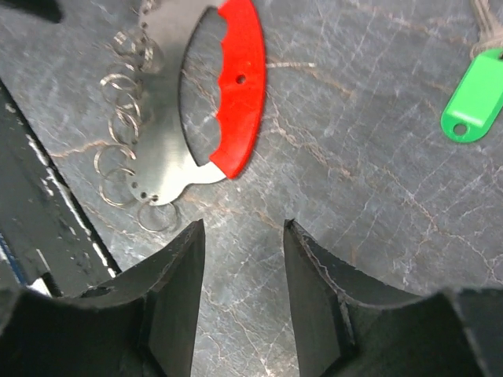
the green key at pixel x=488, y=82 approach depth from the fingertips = 6 cm
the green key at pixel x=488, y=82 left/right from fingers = right 12 cm
